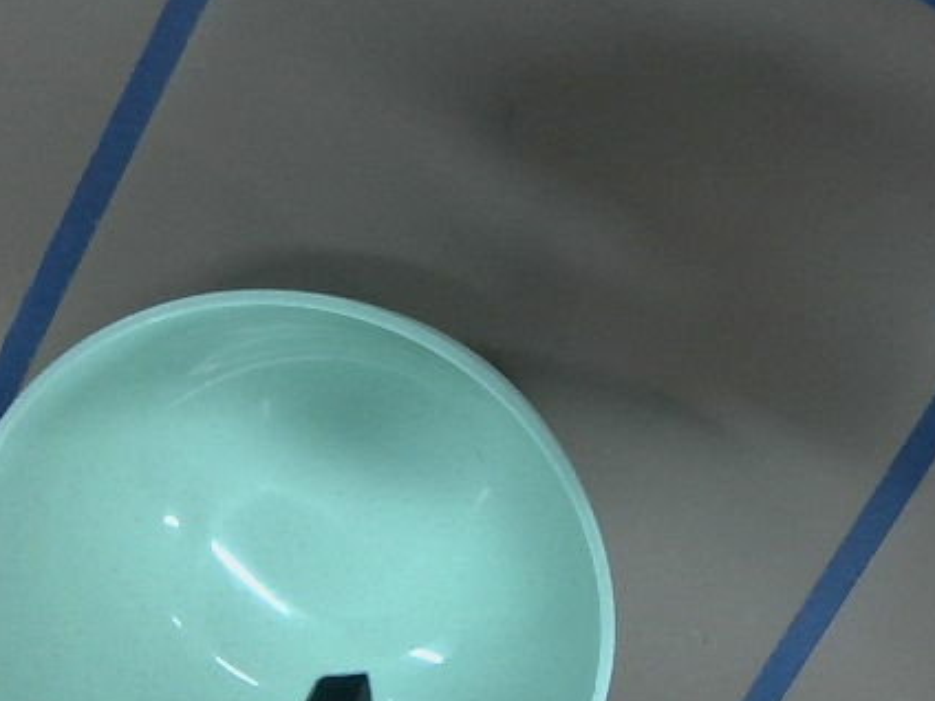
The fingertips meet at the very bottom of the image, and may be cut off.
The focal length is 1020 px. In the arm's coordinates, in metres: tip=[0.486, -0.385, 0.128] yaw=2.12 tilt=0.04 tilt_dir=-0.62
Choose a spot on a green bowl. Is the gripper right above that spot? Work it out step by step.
Green bowl: at (252, 497)
Spot straight below the gripper: (664, 473)
Offset right in the image ~ -0.112 m
Offset up in the image ~ -0.002 m
Image right, in the arm's axes = (cos(yaw), sin(yaw)) = (cos(2.12), sin(2.12)) = (-0.522, 0.853)
Image up, in the arm's axes = (-sin(yaw), cos(yaw)) = (-0.853, -0.522)
Move = offset right * image right + offset up * image up = -0.112 * (-0.522, 0.853) + (-0.002) * (-0.853, -0.522) = (0.060, -0.094) m
Target = tip + move = (0.486, -0.385) + (0.060, -0.094) = (0.546, -0.479) m
Distance to move = sqrt(0.060**2 + (-0.094)**2) = 0.112 m
Lined up (within 0.02 m)? 0.112 >= 0.02, so no
